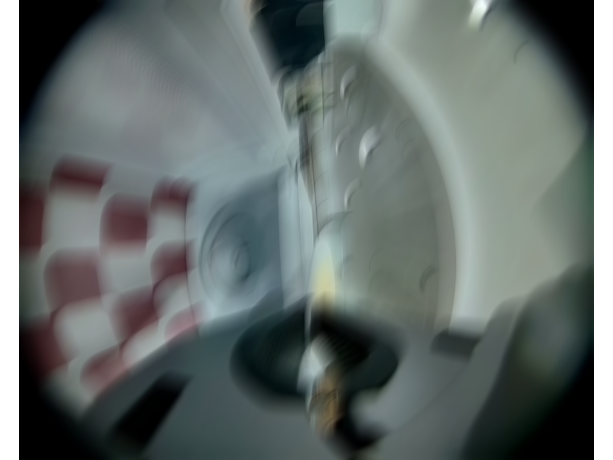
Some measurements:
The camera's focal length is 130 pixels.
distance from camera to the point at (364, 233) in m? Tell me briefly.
The point at (364, 233) sits 5.80 m from the camera.
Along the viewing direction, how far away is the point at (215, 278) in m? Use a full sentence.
The range from the camera to the point at (215, 278) is 0.26 m.
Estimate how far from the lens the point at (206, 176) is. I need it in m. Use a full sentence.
Looking through the camera, the point at (206, 176) is about 0.19 m away.
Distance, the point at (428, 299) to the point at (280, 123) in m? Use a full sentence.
Measured in 3D, the distance from the point at (428, 299) to the point at (280, 123) is 4.01 m.
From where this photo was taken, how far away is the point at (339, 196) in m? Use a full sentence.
In camera coordinates, the point at (339, 196) has a depth of 6.12 m.
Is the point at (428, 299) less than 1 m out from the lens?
no
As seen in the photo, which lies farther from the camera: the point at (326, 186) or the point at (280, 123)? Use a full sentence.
Of the pair the point at (326, 186) and the point at (280, 123), the one farther out is the point at (326, 186).
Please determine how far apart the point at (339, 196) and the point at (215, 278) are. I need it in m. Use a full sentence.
As the crow flies, the point at (339, 196) to the point at (215, 278) is 6.37 m.
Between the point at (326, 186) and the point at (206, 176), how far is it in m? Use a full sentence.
The distance separating the point at (206, 176) and the point at (326, 186) is roughly 6.46 m.
